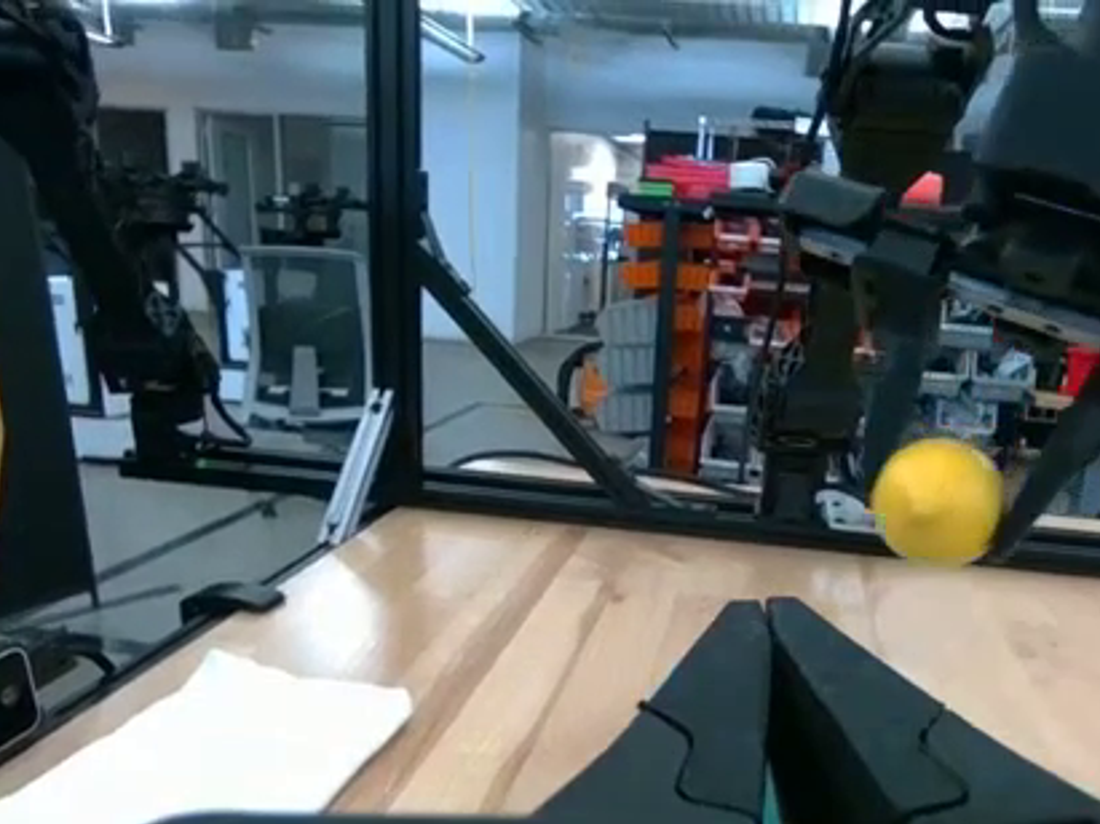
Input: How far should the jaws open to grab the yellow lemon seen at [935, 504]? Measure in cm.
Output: About 4.1 centimeters
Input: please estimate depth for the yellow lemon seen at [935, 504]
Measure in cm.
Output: About 27.4 centimeters
